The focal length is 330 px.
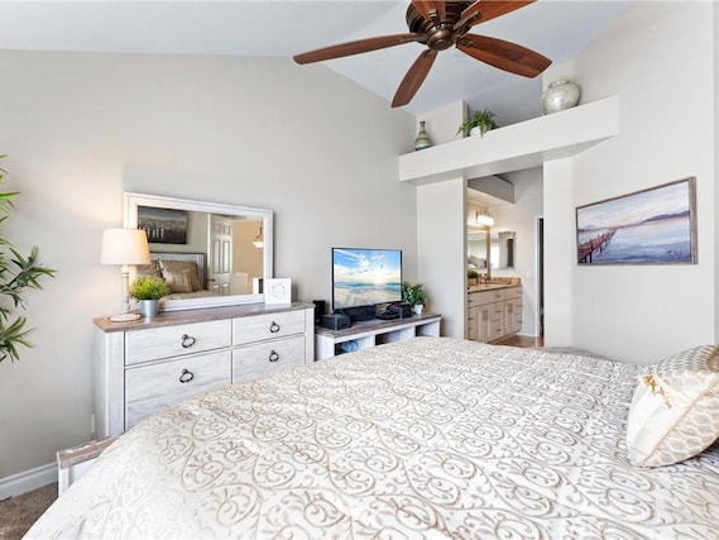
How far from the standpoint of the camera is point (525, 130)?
122 inches

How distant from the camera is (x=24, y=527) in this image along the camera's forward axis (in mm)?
1524

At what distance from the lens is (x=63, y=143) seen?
6.25ft

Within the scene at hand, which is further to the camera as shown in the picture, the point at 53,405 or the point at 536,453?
the point at 53,405

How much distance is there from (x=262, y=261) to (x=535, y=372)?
214 centimetres

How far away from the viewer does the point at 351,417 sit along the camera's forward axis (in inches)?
40.0

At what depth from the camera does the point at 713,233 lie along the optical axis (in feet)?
6.46

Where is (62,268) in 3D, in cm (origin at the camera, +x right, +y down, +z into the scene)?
(-176, -1, 190)

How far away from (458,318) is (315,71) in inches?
120

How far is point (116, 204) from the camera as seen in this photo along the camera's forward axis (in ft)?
6.87

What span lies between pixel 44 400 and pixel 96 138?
5.22ft

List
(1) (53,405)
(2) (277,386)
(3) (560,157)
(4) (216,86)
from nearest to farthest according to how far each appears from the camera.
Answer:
(2) (277,386), (1) (53,405), (4) (216,86), (3) (560,157)

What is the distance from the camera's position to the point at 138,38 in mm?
2044

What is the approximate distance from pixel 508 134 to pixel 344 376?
286 cm

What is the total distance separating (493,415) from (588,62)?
10.9 feet

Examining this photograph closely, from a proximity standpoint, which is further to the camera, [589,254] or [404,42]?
[589,254]

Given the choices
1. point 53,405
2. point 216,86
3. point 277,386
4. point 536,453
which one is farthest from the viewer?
point 216,86

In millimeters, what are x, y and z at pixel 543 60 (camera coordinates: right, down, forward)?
(983, -1124, 1845)

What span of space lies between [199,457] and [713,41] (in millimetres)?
3165

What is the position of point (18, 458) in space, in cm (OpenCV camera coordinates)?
(-190, 105, 178)

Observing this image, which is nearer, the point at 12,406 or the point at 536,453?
the point at 536,453

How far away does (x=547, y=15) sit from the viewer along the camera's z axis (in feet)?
8.49

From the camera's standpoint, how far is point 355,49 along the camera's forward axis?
1779 mm
